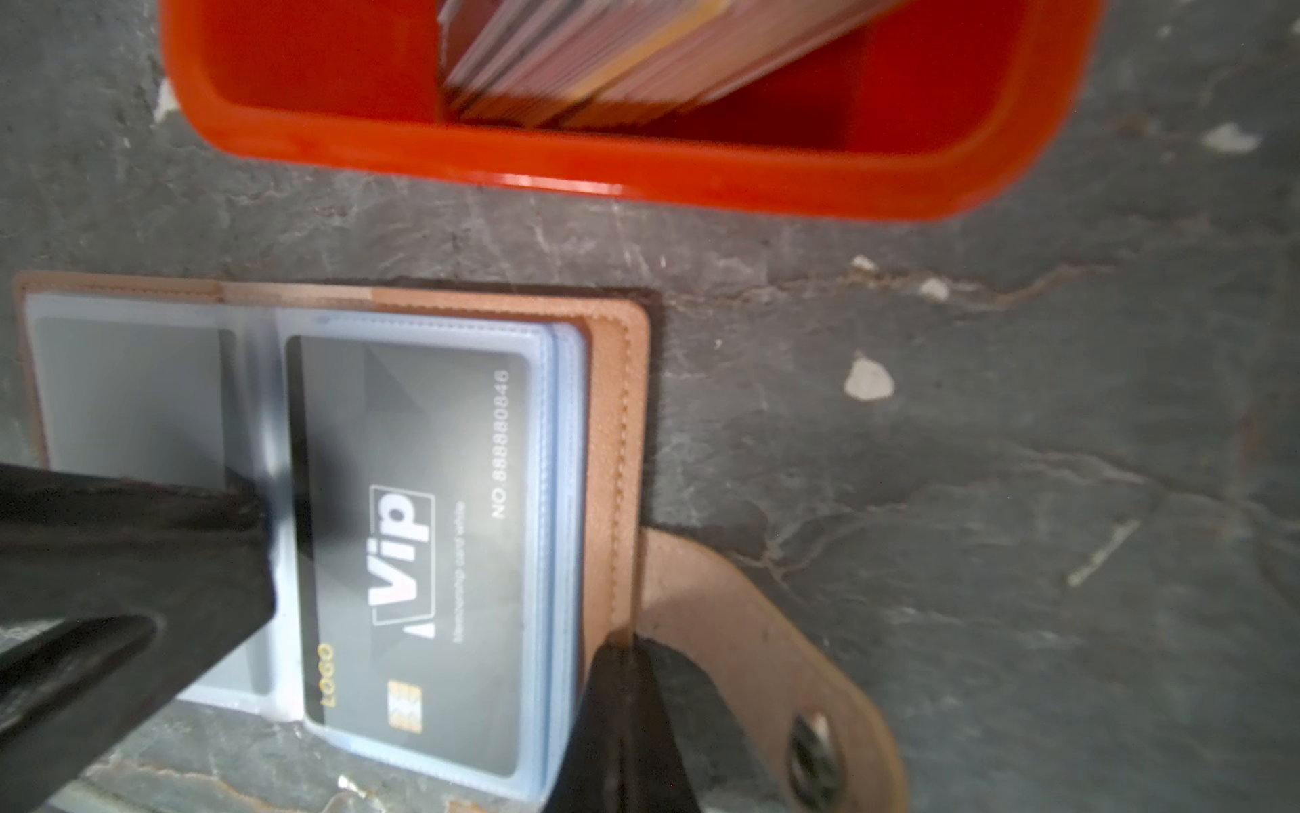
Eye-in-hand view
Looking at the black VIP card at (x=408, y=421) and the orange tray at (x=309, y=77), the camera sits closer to the orange tray.
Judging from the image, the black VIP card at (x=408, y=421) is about 3.3 inches long.
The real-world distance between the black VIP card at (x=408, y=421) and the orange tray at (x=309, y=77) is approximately 2.1 inches.
